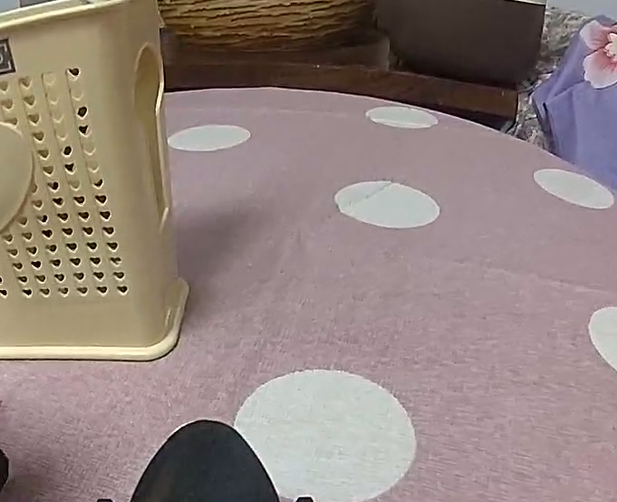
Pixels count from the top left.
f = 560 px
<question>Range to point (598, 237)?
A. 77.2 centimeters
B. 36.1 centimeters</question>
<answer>B.</answer>
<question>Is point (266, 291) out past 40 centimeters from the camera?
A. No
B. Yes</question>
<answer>A.</answer>
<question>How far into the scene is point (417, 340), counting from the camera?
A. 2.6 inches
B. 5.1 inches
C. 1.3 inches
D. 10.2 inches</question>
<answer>D.</answer>
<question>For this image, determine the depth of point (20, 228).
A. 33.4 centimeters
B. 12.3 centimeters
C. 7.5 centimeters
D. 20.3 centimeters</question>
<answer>D.</answer>
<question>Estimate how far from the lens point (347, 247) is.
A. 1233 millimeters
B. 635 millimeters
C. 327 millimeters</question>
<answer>C.</answer>
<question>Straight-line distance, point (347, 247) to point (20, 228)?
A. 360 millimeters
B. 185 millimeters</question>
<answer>B.</answer>
